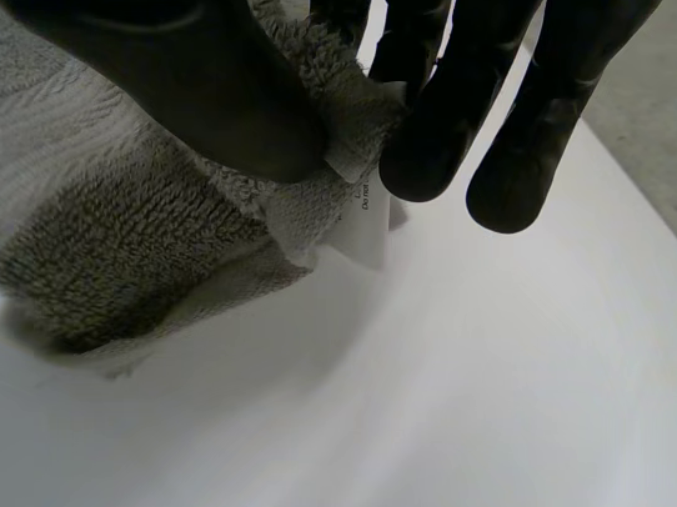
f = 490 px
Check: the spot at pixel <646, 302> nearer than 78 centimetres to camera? Yes
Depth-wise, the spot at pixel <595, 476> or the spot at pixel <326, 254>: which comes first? Between the spot at pixel <595, 476> and the spot at pixel <326, 254>, the one that comes first in depth is the spot at pixel <326, 254>.
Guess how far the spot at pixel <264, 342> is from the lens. The estimated depth of the spot at pixel <264, 342> from the camera is 20.3 centimetres.
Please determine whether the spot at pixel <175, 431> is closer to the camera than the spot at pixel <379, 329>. Yes
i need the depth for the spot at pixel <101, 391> The z-distance from the camera to the spot at pixel <101, 391> is 16.4 centimetres.
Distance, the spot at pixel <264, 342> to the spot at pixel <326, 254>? Taking depth into account, the spot at pixel <264, 342> and the spot at pixel <326, 254> are 5.7 centimetres apart.
